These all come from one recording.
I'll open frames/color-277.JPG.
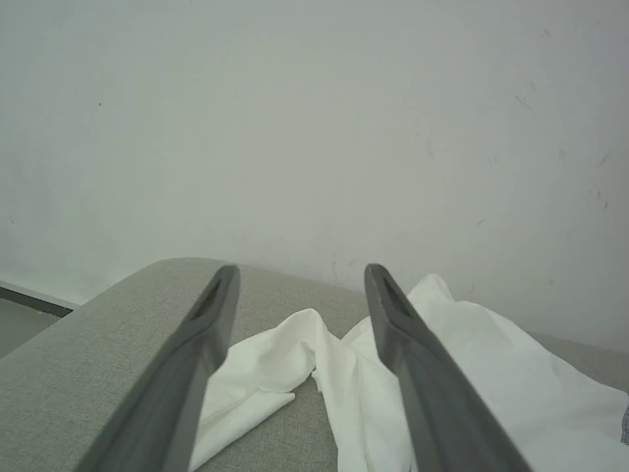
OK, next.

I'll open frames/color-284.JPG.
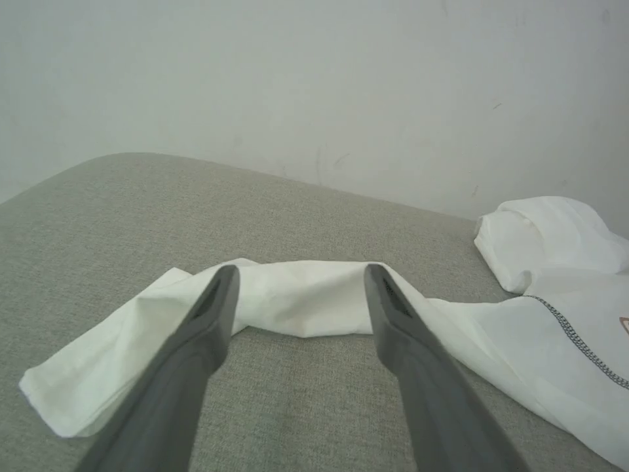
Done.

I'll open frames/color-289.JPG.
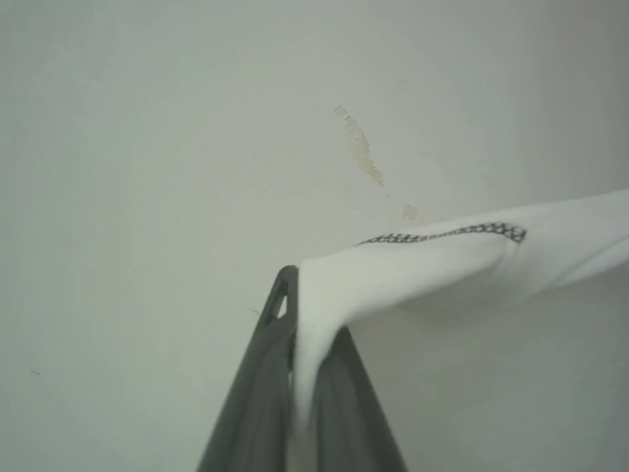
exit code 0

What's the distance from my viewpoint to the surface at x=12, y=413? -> 242 mm
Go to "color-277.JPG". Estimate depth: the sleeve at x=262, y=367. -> 274 mm
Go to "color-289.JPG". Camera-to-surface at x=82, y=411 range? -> 250 mm
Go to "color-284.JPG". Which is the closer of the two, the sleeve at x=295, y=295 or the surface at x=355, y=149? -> The sleeve at x=295, y=295
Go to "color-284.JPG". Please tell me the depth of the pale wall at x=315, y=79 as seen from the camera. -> 468 mm
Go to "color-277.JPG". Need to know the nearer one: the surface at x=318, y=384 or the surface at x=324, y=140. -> The surface at x=318, y=384
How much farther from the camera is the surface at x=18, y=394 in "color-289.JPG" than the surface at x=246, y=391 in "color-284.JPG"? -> 69 mm
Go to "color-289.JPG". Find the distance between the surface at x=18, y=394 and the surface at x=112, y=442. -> 81 mm
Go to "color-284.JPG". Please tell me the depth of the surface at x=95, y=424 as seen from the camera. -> 149 mm
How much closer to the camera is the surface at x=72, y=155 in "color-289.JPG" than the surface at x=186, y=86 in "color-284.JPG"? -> 271 mm
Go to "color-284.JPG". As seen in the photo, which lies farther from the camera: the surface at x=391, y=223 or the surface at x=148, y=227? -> The surface at x=391, y=223
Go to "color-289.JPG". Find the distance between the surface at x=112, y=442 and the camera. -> 255 mm
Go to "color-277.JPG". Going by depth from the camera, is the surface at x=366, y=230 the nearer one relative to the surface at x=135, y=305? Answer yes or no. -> No
